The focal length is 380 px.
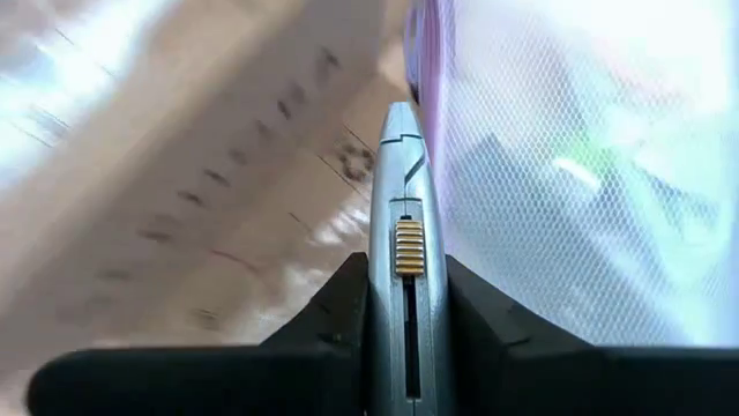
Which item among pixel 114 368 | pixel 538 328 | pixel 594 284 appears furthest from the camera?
pixel 594 284

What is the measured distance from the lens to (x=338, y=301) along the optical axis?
2.87 inches

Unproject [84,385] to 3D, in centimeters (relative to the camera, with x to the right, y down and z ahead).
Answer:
(-2.6, 1.6, 3.4)

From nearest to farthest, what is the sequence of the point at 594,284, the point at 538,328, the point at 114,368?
the point at 114,368, the point at 538,328, the point at 594,284

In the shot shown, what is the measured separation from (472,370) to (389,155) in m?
0.058

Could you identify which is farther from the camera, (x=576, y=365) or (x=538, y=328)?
(x=538, y=328)

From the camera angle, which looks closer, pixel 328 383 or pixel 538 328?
pixel 328 383

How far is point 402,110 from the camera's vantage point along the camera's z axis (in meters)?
0.113

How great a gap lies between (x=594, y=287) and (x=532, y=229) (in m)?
0.046

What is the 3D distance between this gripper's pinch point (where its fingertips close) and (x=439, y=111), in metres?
0.144

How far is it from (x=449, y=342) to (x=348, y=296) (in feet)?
0.080

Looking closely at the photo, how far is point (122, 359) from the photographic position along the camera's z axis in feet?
0.112

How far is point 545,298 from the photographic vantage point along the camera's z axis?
0.209m

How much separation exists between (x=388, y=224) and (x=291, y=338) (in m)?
0.040

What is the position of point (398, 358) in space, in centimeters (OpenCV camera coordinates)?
(0.6, 2.9, 7.2)

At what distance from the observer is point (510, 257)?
214 millimetres

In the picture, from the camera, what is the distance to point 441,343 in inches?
2.93

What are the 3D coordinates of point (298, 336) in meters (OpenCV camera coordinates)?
(-0.011, 0.021, 0.060)

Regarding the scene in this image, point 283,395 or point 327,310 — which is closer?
point 283,395

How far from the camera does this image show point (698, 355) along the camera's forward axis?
0.115 ft

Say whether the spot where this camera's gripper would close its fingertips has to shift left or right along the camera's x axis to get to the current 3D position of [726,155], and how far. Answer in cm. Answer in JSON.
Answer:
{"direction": "right", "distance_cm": 20.8}

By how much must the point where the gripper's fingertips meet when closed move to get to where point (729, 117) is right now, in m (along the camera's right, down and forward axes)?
(0.212, -0.075, 0.119)

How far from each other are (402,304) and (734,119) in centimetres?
27.5

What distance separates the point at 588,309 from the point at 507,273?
4.9 cm

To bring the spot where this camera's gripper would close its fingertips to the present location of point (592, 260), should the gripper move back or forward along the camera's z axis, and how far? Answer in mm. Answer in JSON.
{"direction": "forward", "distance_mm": 104}

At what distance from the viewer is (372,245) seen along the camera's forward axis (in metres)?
0.091

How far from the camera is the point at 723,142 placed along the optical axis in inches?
8.90
